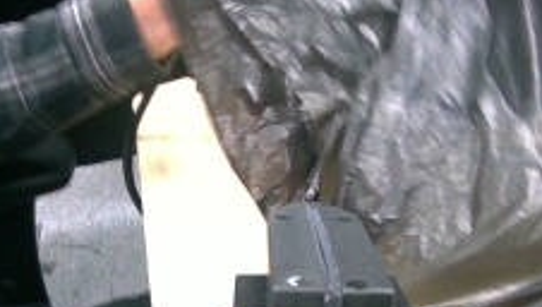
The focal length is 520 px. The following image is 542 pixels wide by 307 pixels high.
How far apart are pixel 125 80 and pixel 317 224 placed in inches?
13.07

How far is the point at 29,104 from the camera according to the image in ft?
1.318

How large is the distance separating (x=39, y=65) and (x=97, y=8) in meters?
0.062

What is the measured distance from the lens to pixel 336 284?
0.078 metres

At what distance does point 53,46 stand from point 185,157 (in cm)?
14.5

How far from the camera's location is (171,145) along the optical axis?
0.501 m

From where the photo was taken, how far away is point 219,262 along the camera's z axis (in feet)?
1.188

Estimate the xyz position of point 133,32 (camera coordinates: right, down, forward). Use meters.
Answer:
(-0.102, -0.088, 0.391)

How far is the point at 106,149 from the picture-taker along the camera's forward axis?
1416 millimetres

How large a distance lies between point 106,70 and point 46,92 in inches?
1.96

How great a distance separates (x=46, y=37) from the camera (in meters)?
0.395

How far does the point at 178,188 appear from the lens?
0.442 metres

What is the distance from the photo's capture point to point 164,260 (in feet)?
1.228

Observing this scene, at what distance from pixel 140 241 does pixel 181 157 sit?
1.009 m

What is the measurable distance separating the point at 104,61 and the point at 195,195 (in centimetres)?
12.6

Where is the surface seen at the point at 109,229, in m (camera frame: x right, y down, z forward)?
(-0.470, 0.219, 1.486)

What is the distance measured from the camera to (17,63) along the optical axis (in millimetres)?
396

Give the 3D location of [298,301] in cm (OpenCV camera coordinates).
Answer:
(0.4, 2.2, 7.6)
